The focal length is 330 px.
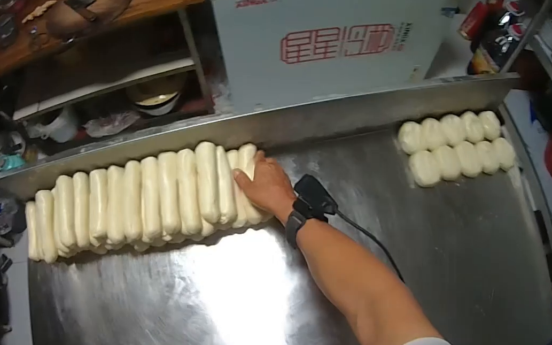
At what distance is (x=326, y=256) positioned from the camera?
16.25 inches

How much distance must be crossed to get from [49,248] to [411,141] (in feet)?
2.50

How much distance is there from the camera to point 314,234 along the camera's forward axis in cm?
43.3

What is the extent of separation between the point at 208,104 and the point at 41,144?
97.9 centimetres

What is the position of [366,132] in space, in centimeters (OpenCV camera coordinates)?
(19.6, -8.5, 68.4)

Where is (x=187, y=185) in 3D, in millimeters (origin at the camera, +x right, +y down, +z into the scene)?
(-150, 21, 547)

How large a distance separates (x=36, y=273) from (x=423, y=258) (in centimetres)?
81.0

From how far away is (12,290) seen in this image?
1218 millimetres

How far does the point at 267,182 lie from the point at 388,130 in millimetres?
365

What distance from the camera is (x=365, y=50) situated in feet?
4.58

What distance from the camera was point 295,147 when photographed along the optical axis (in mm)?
669

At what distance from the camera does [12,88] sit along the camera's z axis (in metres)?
1.33

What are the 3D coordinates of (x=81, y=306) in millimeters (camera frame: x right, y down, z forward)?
(-384, 271, 537)

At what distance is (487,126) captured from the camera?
691 mm

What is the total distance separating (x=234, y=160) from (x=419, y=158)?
1.261 ft

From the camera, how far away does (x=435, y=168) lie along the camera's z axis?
638 mm

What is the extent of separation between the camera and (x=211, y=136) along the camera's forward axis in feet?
1.88
